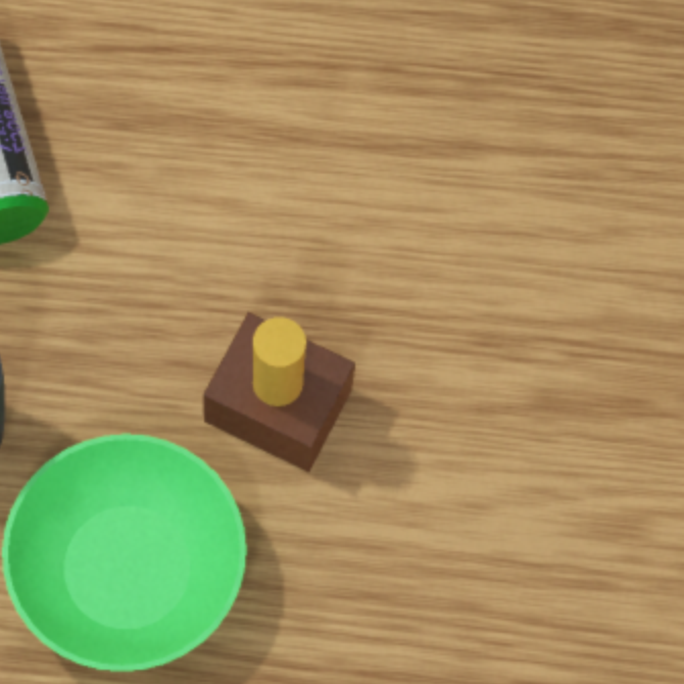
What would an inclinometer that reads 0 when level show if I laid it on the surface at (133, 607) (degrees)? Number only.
0
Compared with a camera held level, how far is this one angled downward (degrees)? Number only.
69
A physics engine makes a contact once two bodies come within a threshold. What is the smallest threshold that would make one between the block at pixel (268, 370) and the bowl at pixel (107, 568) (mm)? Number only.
29
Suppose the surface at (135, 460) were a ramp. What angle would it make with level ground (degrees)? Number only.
57
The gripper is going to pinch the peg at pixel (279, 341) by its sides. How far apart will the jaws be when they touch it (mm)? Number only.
26
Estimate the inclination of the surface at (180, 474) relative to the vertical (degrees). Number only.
32
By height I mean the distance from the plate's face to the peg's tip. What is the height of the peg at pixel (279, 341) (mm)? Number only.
59
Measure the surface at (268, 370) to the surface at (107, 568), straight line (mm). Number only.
145
